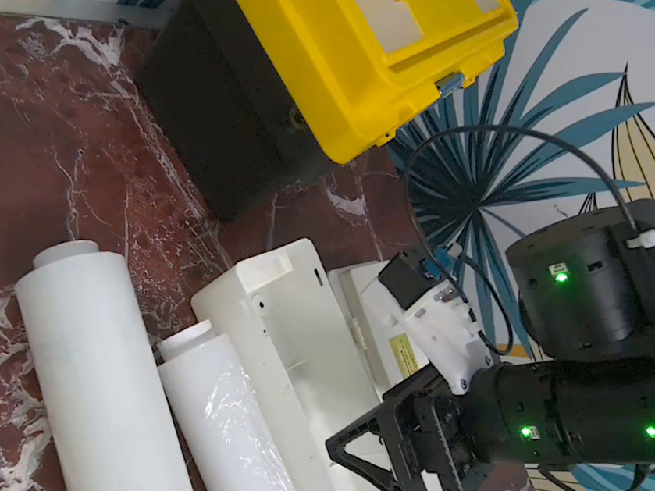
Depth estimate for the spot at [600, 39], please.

About 64.9cm from the camera.

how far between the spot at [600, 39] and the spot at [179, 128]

roughly 46.1cm

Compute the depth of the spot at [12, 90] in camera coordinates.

Close to 34.8cm.

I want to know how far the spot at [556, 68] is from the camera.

It's roughly 67.3cm from the lens.

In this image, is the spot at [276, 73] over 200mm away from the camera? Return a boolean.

True

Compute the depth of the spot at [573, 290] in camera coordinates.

Its depth is about 29.3cm.

